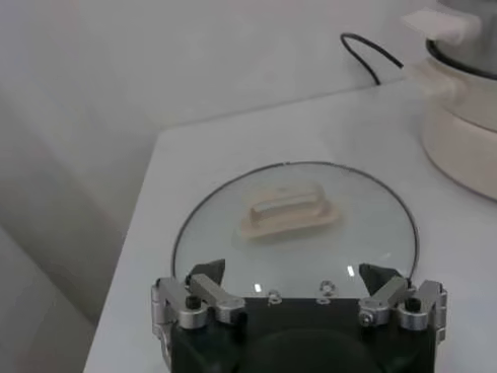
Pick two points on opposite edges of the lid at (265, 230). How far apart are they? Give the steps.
Real size ≈ 28.3 cm
Endpoints: (182, 230), (415, 230)
Size in the image = 415 - 182 = 233 px
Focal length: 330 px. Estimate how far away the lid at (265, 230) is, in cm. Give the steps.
Distance = focal length * real size / size in the image = 330 * 28.3 / 233 = 40.1 cm
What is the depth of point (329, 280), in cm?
34.1
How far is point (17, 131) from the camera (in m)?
0.622
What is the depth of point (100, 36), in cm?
55.5
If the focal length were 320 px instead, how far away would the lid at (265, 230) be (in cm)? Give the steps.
Distance = focal length * real size / size in the image = 320 * 28.3 / 233 = 38.9 cm
